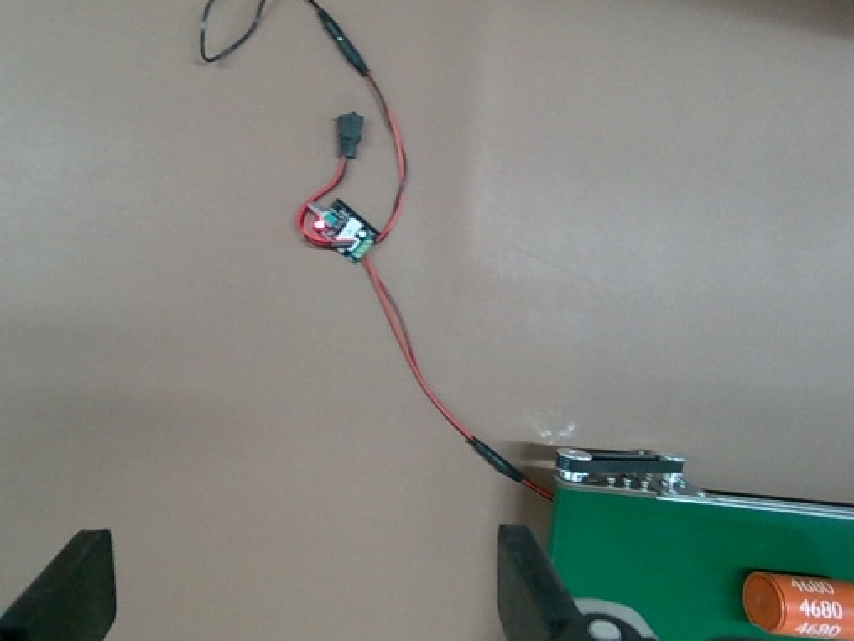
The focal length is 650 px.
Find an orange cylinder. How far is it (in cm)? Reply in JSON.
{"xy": [784, 603], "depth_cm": 50.4}
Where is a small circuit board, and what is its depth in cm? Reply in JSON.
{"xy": [343, 225], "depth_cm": 56.3}
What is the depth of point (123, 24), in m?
0.554
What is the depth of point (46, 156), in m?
0.556
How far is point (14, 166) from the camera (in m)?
0.555
